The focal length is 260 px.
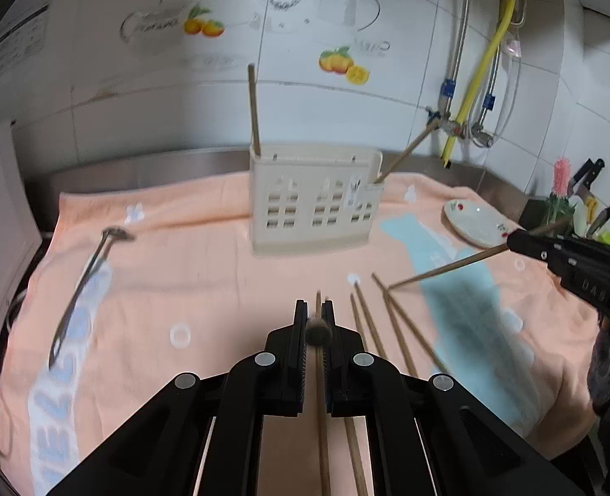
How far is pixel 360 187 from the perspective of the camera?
33.7cm

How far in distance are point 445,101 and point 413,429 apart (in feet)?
1.91

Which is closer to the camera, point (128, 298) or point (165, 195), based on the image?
point (128, 298)

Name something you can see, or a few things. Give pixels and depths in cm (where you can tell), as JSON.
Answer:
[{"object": "cream utensil holder", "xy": [314, 205], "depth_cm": 33.1}, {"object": "metal spoon", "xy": [76, 291]}, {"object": "white saucer", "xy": [476, 221], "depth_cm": 52.3}]

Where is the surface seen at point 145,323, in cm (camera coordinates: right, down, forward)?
(-17.9, 8.4, 24.0)

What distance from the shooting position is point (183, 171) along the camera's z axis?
0.37 m

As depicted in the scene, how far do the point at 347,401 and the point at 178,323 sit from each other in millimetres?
248

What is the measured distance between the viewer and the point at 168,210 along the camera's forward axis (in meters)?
0.38

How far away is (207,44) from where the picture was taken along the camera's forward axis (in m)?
0.28

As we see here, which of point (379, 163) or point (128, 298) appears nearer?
point (128, 298)

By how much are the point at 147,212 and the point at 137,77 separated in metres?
0.23

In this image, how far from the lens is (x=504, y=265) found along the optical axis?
0.41 meters

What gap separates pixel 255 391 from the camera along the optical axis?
6.1cm

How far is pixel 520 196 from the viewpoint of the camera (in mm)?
493

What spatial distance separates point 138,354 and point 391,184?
1.711 feet

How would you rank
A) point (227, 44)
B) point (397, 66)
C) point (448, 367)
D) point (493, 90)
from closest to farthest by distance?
point (448, 367) → point (227, 44) → point (397, 66) → point (493, 90)

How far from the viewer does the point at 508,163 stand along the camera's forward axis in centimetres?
52.3

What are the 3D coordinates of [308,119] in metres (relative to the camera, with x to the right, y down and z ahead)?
(0.006, -0.224, 0.412)
